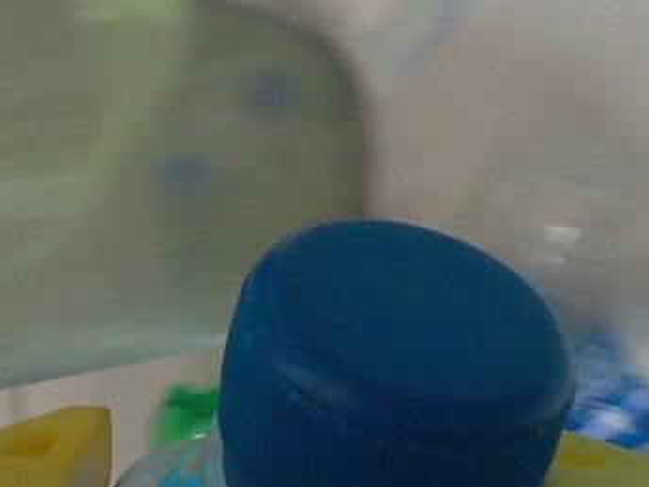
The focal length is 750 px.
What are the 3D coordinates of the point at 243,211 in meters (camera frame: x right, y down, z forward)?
(-0.039, -0.016, 0.363)

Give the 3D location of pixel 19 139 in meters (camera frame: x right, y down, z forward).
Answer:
(-0.110, -0.038, 0.263)

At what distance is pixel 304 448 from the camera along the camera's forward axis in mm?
65

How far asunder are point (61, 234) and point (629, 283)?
237mm

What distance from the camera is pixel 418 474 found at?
0.204ft

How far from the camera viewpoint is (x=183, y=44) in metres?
0.330

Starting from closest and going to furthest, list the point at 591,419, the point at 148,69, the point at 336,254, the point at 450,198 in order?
the point at 336,254
the point at 591,419
the point at 148,69
the point at 450,198

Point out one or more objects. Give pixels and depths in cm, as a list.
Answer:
- blue-capped bottle (388, 412): 6.2 cm

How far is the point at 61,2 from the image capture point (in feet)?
0.979

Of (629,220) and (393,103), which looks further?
(393,103)

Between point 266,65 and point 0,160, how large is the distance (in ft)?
0.544

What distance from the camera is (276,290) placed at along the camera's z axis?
7.1 centimetres

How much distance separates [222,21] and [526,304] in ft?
1.083

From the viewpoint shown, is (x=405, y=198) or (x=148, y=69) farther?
(x=405, y=198)

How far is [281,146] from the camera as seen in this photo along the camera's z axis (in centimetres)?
37.8

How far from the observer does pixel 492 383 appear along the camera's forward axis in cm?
6.5

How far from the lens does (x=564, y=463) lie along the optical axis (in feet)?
0.263

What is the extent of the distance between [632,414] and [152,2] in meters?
0.254
